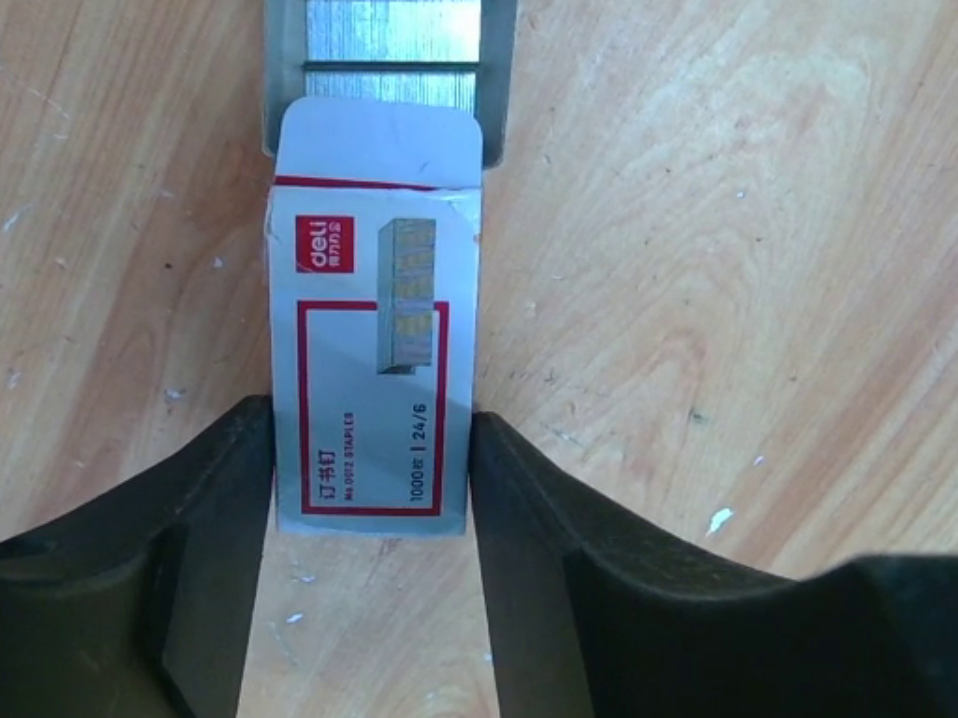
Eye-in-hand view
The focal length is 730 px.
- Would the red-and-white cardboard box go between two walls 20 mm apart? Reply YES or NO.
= NO
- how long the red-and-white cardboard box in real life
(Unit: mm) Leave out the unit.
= 80
